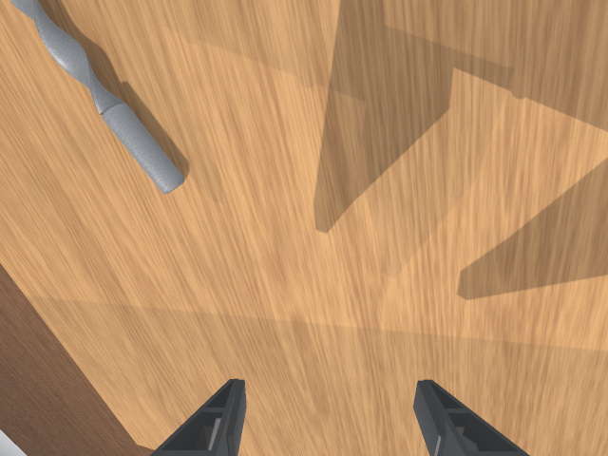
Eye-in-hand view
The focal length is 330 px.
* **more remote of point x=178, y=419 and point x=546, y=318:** point x=178, y=419
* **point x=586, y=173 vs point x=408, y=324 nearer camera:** point x=586, y=173
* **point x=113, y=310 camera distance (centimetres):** 23
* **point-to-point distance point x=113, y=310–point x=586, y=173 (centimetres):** 26
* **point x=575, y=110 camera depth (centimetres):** 9
